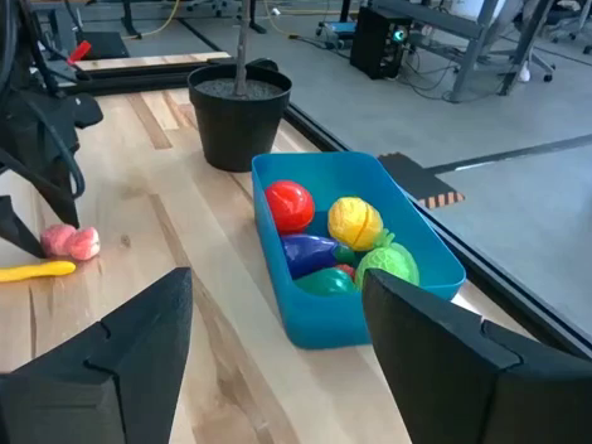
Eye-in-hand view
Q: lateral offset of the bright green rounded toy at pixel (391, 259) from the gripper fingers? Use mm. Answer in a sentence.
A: The left-right offset of the bright green rounded toy at pixel (391, 259) with respect to the end effector is 99 mm to the right.
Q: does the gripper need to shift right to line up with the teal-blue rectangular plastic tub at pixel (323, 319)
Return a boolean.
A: true
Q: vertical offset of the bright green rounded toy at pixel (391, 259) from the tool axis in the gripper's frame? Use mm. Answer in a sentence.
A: The TCP, moving up or down in the gripper frame to center on the bright green rounded toy at pixel (391, 259), needs to go 87 mm down.
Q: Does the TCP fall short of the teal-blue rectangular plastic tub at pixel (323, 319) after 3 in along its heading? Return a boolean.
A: true
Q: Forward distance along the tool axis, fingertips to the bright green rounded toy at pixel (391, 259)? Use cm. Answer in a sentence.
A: Along the gripper's pointing direction, the bright green rounded toy at pixel (391, 259) lies ahead of the fingertips by 18.9 cm.
